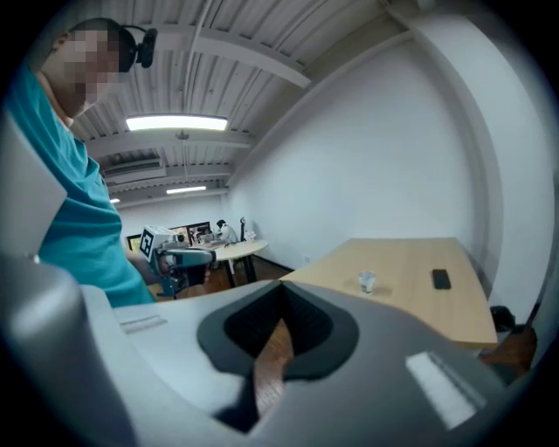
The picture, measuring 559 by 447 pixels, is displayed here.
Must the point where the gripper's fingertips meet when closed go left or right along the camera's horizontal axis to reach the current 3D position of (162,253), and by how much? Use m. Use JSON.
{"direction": "left", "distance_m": 0.262}

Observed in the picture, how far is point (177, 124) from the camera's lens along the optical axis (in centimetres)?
106.6

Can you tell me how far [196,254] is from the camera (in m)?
0.24

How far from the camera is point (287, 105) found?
1554 mm

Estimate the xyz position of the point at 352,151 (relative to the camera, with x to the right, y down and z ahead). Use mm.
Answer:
(754, -711, 1177)

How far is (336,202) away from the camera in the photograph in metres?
1.48

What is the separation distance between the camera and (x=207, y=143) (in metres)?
2.15

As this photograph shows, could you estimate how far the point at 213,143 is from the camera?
220.5 centimetres

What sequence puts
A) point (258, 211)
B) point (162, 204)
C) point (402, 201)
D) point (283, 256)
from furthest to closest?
1. point (162, 204)
2. point (258, 211)
3. point (283, 256)
4. point (402, 201)

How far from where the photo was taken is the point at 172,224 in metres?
4.64

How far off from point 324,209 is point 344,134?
2.979 feet

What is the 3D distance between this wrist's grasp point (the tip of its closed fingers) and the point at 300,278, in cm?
72.0

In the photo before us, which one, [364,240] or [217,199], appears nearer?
[364,240]

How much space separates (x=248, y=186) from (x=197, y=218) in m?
3.32

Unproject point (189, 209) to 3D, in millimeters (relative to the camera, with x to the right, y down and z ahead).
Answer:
(-3917, -423, 5013)

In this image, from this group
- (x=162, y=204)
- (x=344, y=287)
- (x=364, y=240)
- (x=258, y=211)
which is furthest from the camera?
(x=162, y=204)

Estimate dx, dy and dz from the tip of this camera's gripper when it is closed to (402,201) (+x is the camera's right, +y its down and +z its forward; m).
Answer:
(1.057, -0.212, 0.777)

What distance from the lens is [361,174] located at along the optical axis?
1162mm

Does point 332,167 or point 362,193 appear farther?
point 332,167

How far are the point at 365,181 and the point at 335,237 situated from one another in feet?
2.44

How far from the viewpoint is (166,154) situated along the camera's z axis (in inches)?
99.68

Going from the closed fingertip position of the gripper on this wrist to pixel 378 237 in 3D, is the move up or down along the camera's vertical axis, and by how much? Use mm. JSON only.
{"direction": "down", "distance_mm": 118}

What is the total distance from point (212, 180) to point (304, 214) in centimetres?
525.2

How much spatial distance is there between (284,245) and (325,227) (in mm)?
1118

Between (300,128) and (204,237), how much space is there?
3.33 metres

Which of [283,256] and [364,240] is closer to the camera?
[364,240]

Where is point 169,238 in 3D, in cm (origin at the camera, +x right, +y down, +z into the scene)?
(-28.5, 4.9, 27.7)
